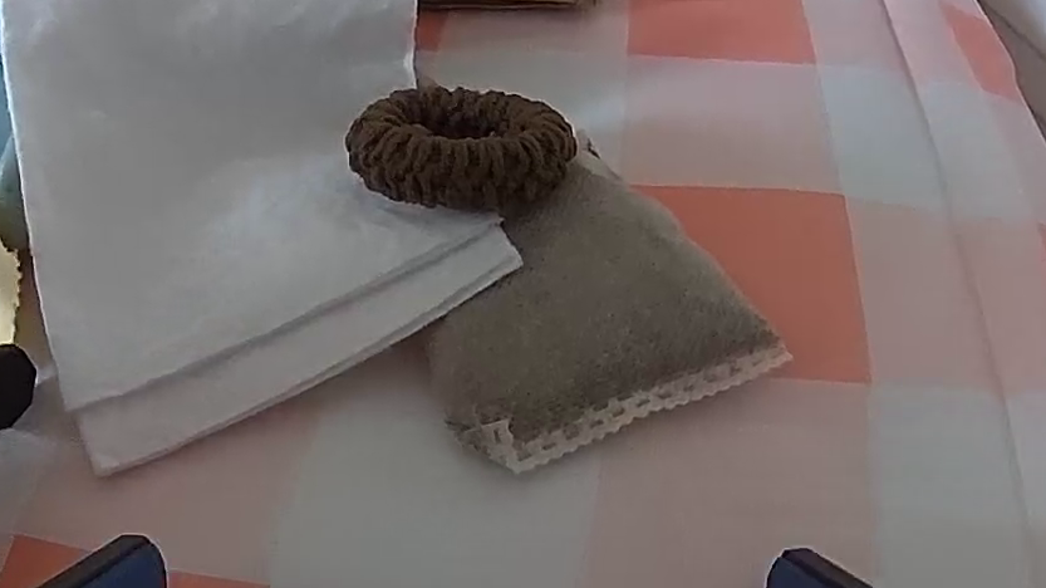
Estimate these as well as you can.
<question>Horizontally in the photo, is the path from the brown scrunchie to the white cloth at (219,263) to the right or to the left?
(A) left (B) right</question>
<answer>(A)</answer>
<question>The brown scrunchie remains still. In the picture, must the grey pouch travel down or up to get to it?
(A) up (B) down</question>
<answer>(A)</answer>
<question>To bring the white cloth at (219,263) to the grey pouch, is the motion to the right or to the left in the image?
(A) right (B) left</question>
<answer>(A)</answer>
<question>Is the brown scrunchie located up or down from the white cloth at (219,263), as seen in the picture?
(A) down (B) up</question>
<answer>(B)</answer>
